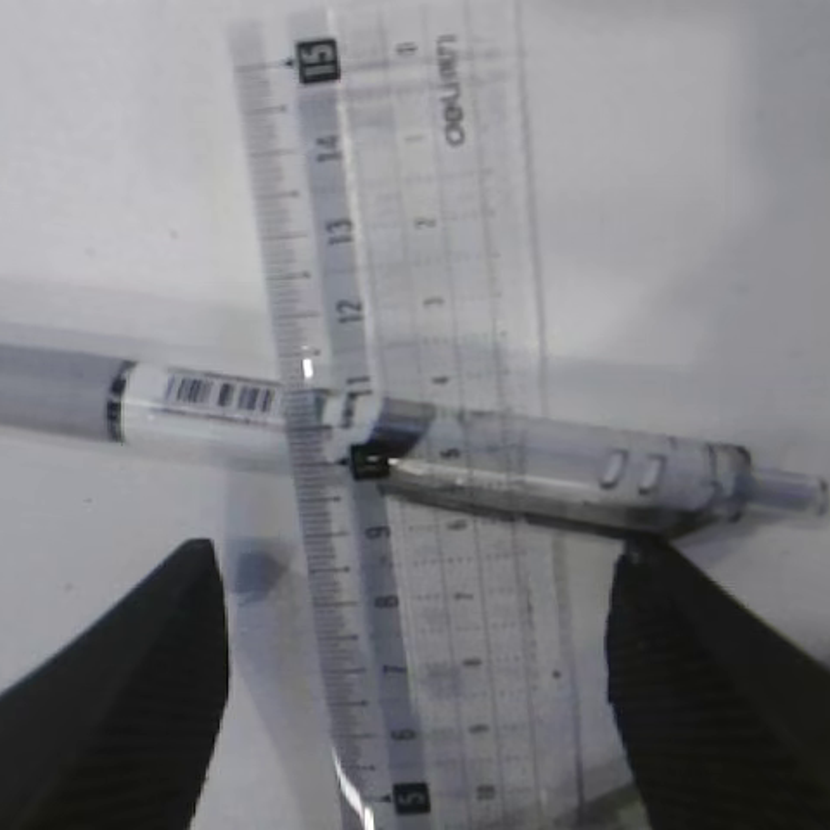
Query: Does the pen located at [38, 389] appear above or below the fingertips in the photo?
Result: above
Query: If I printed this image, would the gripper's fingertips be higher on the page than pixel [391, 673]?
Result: yes
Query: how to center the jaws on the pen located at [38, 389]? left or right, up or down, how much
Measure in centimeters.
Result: 5.0 to the left, 2.5 up
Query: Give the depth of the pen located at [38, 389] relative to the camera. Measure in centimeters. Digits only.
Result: 11.4
